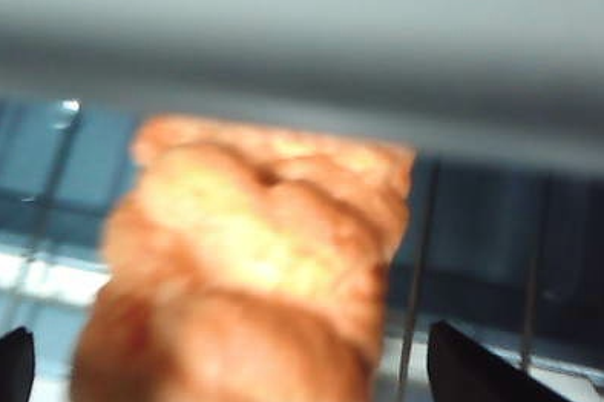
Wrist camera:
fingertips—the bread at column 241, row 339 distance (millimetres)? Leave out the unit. 20
